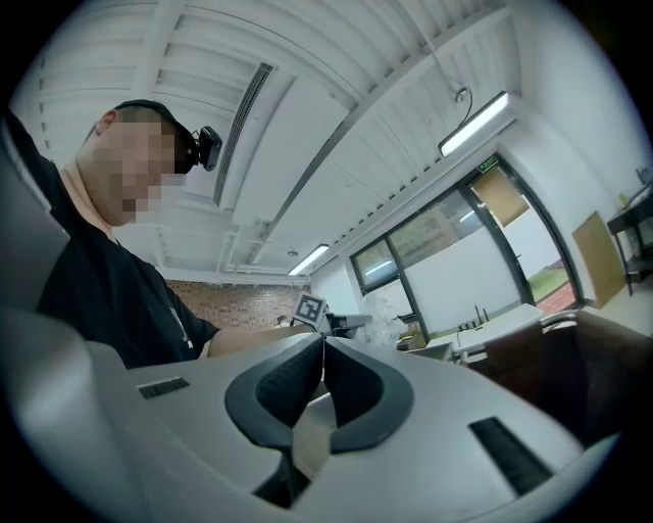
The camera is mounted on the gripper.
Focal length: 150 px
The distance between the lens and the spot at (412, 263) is 242.1 cm.
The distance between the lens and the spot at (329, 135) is 106.7 cm.
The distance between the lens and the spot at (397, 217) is 251.2 cm.
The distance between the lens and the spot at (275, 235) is 240.0 cm.
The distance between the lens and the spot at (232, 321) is 271.3 cm.
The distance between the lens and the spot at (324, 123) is 96.5 cm.
